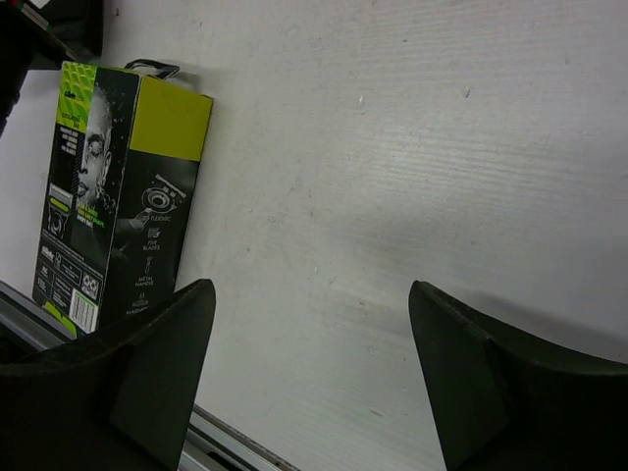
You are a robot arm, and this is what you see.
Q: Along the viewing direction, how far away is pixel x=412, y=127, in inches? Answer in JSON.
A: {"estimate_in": 7.4}
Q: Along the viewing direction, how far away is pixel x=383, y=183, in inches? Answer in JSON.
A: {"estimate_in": 7.8}
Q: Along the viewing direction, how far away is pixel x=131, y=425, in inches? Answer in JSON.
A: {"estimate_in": 3.3}
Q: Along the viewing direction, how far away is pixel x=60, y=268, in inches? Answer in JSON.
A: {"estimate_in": 10.6}
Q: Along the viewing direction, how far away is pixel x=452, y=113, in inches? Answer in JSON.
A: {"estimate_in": 7.0}
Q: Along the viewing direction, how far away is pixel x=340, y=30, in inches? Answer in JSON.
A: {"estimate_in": 8.2}
